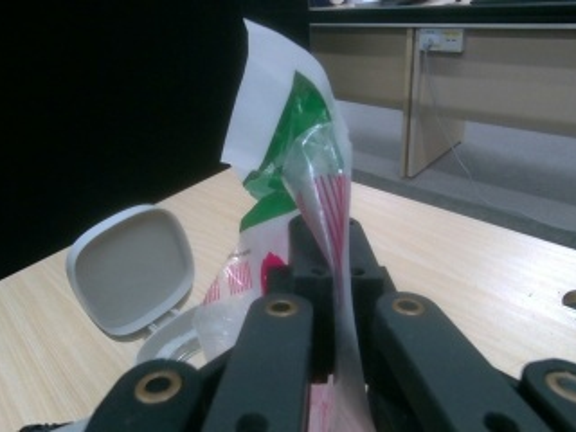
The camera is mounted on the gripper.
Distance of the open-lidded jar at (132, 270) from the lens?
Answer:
24.2 cm
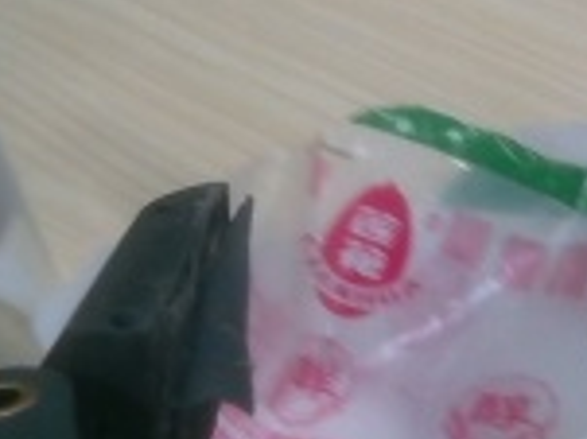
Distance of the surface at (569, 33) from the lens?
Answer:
30.3 cm
